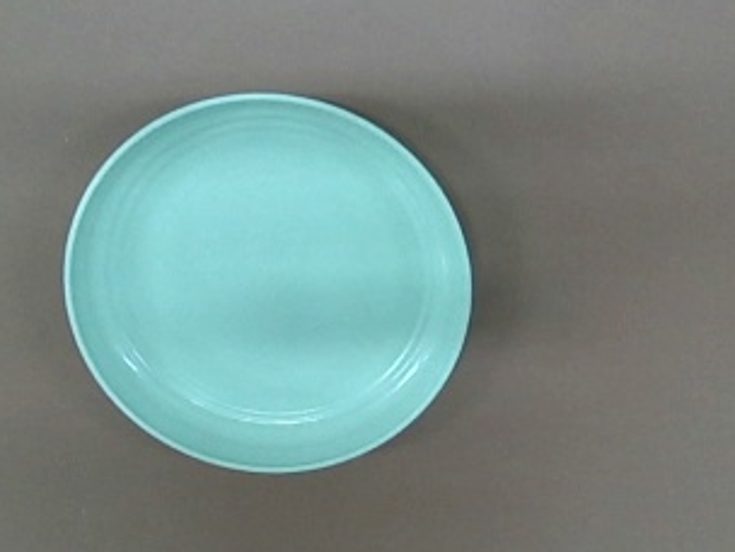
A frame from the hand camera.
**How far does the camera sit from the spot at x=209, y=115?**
It's 43.7 centimetres away.

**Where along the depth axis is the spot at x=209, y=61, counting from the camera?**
About 44.7 centimetres.

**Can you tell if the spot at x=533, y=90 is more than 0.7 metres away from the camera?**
no

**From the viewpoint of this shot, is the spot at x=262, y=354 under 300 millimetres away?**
no

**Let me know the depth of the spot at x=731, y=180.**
Around 46.5 centimetres.

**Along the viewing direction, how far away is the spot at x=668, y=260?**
That's 48.0 centimetres.

